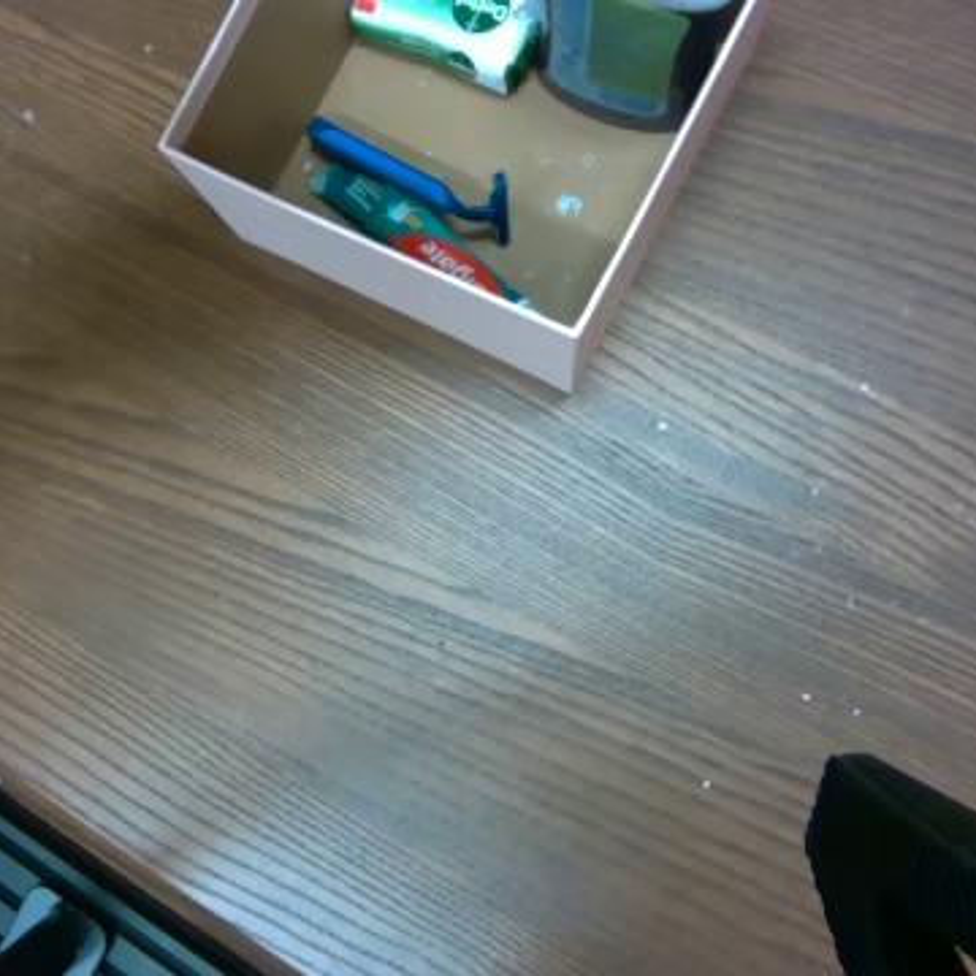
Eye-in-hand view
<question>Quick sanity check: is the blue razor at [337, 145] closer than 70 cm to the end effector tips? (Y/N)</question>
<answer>Y</answer>
